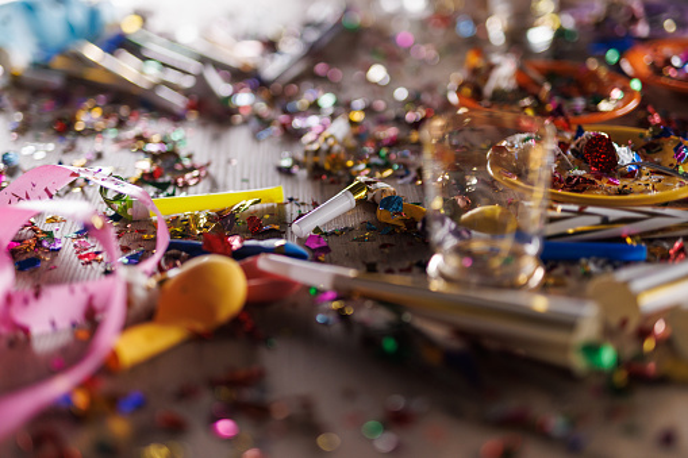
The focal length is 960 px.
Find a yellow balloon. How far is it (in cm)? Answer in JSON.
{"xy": [185, 308], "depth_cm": 47.7}
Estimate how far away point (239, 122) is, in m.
0.741
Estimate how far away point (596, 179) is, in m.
0.582
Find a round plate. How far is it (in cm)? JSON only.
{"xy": [580, 76], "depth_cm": 74.9}
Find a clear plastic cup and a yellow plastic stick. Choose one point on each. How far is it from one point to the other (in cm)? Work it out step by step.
Clear plastic cup: pixel (487, 196), depth ~ 58.5 cm
Yellow plastic stick: pixel (216, 200), depth ~ 59.2 cm
Gap in the image plane ~ 16.6 cm
Depth gap = 59.2 - 58.5 = 0.7 cm
Total distance = sqrt(gap in the image plane**2 + depth gap**2) = sqrt(16.6**2 + 0.7**2) = 16.6 cm
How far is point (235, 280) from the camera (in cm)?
48.2
